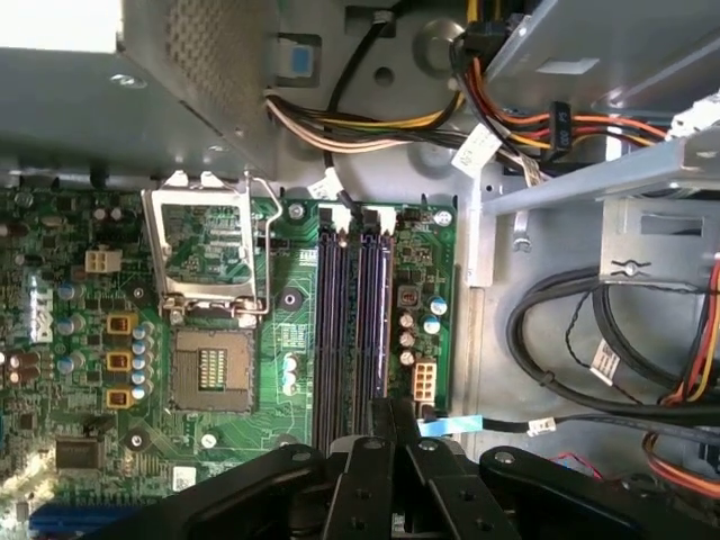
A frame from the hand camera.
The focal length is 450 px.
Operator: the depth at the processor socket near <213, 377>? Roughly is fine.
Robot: About 22 cm
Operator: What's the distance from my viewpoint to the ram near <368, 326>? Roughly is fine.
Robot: About 21 cm
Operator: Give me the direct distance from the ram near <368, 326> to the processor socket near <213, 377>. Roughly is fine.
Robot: About 8 cm
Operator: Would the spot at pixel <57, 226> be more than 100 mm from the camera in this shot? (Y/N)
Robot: Y
